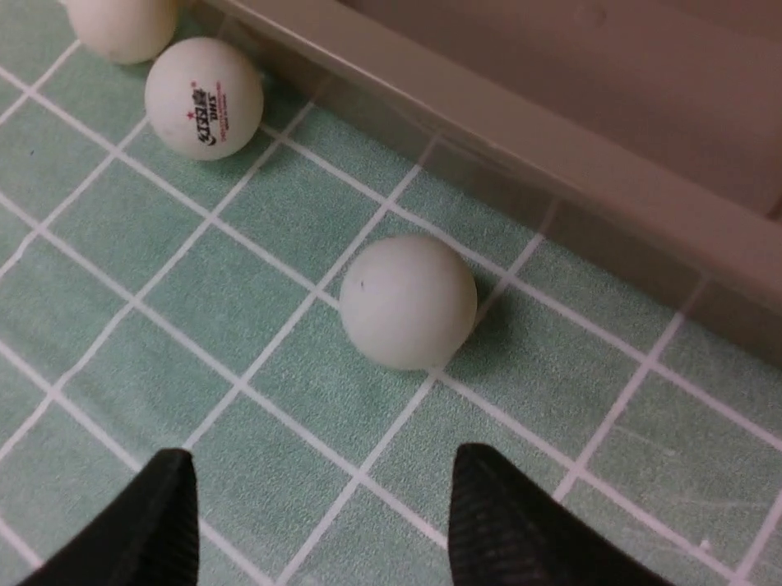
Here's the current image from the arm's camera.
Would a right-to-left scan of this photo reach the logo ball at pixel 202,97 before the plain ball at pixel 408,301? no
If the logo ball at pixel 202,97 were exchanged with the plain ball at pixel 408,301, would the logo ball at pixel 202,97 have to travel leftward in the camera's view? no
